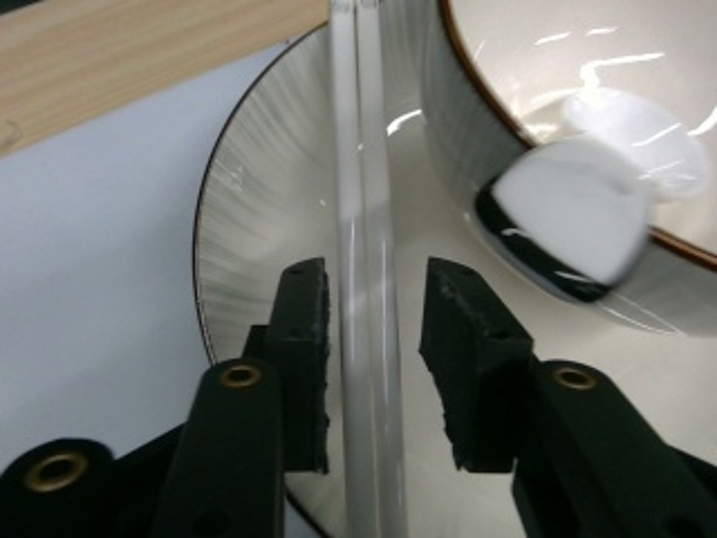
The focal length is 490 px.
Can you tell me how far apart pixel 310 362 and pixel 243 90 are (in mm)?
130

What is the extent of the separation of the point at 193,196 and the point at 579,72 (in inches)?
4.69

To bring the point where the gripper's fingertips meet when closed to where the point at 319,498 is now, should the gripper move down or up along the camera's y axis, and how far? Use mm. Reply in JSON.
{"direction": "down", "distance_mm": 34}

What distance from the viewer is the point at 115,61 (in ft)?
0.657

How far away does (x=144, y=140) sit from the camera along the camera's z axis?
0.528 feet

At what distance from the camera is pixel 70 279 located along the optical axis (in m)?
0.140

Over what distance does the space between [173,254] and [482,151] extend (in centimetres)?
9.9

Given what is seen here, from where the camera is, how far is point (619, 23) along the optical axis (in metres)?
0.133

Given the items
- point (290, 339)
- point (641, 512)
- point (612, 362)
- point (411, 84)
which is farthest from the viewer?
point (411, 84)

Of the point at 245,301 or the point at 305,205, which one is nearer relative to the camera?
the point at 245,301

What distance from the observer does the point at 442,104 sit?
0.320ft

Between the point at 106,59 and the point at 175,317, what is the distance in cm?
13.2

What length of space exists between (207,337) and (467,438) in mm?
58

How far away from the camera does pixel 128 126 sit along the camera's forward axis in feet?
0.533

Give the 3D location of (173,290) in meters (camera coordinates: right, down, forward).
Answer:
(-0.055, 0.006, 0.142)

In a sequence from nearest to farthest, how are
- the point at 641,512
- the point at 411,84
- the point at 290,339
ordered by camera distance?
the point at 641,512
the point at 290,339
the point at 411,84

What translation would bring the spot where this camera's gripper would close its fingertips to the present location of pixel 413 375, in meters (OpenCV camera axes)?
(0.010, 0.020, 0.013)

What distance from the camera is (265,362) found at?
71mm

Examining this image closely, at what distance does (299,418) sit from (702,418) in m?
0.116

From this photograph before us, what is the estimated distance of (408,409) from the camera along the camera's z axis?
0.414 ft

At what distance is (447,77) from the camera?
9.1cm

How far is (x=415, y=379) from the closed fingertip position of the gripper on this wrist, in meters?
0.030

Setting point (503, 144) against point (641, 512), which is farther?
point (503, 144)

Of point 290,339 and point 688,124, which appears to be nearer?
point 290,339

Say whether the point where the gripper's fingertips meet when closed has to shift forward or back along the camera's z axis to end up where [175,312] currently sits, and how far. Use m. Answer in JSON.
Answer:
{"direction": "forward", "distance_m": 0.025}

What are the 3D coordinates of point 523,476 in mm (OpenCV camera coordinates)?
(24, 30, 71)

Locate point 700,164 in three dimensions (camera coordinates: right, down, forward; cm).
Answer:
(9.1, -2.8, 13.4)
